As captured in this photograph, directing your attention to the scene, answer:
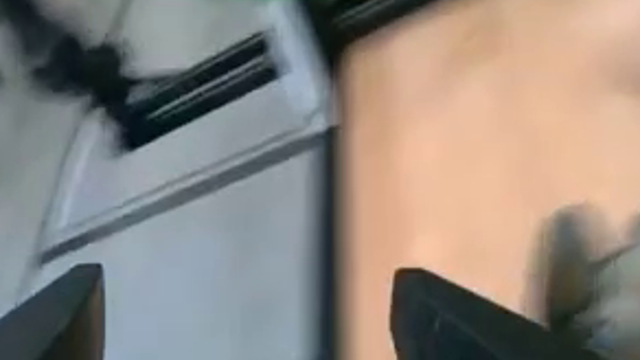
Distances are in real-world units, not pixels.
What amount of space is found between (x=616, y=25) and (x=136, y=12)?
316.4cm

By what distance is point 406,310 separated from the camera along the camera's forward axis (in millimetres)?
106

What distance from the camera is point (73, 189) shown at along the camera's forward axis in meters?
2.710

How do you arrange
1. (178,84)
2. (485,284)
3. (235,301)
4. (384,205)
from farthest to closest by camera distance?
(235,301)
(178,84)
(384,205)
(485,284)

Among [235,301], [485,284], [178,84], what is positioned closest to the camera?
[485,284]

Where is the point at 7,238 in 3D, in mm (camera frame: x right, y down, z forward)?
(-1283, 241, 2767)

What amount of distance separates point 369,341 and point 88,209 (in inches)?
87.98

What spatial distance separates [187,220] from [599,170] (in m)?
1.797

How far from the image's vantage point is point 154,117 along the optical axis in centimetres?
78.5

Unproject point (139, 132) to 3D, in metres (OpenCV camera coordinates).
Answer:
(-0.206, -0.054, 0.790)

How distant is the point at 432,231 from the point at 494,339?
16.56 inches

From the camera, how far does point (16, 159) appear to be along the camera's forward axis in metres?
3.203

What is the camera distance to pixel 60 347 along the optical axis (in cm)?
7.5

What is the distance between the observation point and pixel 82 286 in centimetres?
9.0

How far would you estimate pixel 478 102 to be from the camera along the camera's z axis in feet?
1.827

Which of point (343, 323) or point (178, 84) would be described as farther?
point (178, 84)

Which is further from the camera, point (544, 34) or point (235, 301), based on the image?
point (235, 301)

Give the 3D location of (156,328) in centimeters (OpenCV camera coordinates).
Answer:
(-45.2, 41.0, 192.7)

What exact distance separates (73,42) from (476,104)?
40.5 centimetres

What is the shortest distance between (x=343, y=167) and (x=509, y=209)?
0.155 metres

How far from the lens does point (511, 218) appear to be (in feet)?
1.560

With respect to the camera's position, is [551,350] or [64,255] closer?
[551,350]

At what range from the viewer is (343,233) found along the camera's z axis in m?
0.547
